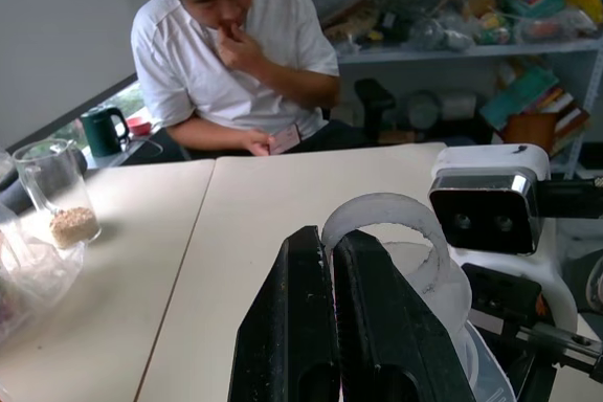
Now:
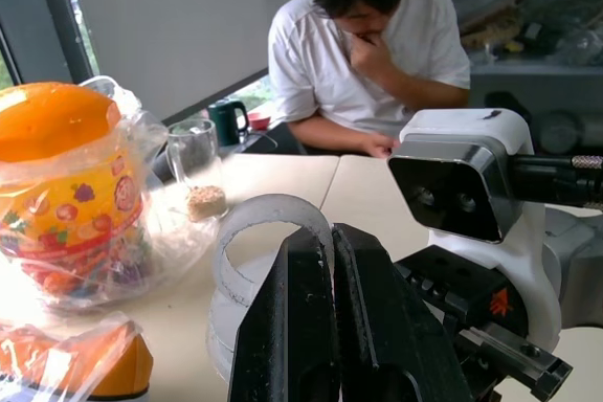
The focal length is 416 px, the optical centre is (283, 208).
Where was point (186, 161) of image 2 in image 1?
[46, 185]
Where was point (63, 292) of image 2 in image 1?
out of view
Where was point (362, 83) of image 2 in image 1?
[236, 79]
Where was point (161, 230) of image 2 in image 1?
[20, 266]
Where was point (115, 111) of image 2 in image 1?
out of view
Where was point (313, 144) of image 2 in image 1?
[195, 147]
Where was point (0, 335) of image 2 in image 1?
out of view
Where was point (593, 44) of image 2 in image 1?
[436, 31]
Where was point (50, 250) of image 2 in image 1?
out of view
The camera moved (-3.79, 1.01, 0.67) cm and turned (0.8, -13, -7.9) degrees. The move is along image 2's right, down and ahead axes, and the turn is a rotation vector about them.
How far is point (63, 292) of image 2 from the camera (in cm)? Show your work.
Match in image 1: out of view, so can't triangulate
Estimated depth ~ 39.5 cm
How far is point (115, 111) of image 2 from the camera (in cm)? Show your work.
Match in image 1: out of view, so can't triangulate
Estimated depth ~ 41.0 cm
